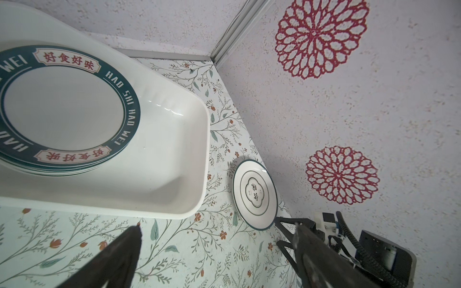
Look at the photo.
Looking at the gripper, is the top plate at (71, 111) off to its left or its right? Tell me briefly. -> Hmm, left.
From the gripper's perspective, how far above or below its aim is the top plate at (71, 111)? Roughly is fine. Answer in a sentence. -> It's 2cm up.
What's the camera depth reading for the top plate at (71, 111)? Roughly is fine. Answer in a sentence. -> It's 24cm away.
